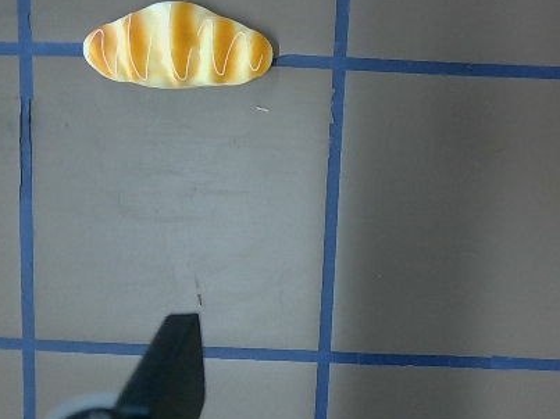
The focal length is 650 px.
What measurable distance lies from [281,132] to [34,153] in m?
0.175

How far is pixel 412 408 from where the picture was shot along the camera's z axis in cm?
49.0

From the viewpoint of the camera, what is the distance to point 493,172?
0.448 metres

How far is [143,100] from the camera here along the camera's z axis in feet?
1.516

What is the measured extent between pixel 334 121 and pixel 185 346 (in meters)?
0.335

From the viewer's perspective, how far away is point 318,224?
0.468 meters

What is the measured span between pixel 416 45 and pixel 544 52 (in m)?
0.089

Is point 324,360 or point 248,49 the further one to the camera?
point 324,360

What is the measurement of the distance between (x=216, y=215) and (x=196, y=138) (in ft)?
0.187

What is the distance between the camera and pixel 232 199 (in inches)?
18.51

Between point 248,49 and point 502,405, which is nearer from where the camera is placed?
point 248,49

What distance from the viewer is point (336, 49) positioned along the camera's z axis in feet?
1.449

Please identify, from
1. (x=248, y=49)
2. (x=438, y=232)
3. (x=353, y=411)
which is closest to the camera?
(x=248, y=49)

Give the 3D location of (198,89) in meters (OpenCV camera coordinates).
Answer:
(-0.057, -0.084, 0.457)

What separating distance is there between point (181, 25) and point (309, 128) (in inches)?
4.30

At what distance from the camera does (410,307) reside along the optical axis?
1.556ft

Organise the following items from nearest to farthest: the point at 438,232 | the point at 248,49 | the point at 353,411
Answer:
the point at 248,49
the point at 438,232
the point at 353,411

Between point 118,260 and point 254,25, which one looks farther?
point 118,260

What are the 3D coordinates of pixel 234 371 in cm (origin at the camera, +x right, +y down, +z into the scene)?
(-3.3, 12.0, 49.7)

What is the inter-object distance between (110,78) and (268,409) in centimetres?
26.6

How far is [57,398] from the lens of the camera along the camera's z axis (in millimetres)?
515

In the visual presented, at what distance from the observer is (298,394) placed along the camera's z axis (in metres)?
0.496

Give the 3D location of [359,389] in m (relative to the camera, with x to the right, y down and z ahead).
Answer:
(0.059, 0.134, 0.491)
